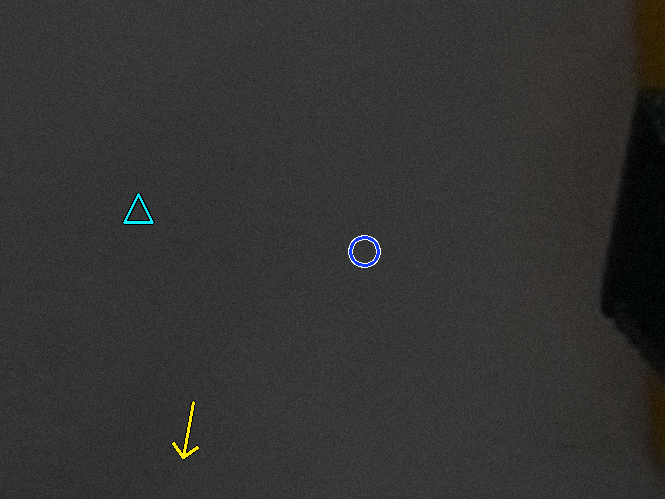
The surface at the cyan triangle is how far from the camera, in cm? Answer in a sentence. The depth is 18.8cm.
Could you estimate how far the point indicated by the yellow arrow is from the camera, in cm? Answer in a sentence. Its depth is about 17.4cm.
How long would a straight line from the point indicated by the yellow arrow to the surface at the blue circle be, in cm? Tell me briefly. Best guess: 5.1cm.
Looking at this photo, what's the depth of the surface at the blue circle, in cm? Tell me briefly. Roughly 19.7cm from the viewpoint.
